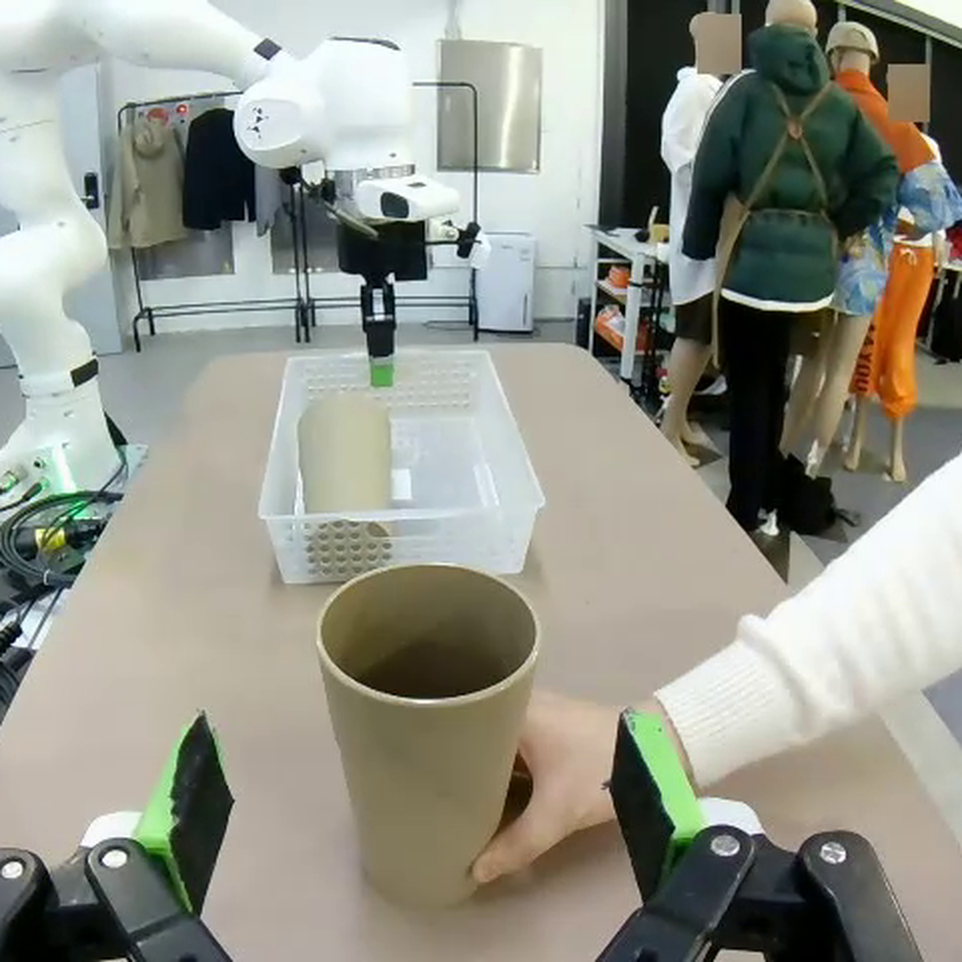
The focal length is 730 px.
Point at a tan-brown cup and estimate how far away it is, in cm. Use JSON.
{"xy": [429, 646], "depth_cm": 32.3}
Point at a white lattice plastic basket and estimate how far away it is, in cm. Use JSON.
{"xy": [465, 486], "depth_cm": 70.5}
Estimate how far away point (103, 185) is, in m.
3.39
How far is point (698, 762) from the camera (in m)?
0.31
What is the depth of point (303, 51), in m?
3.32
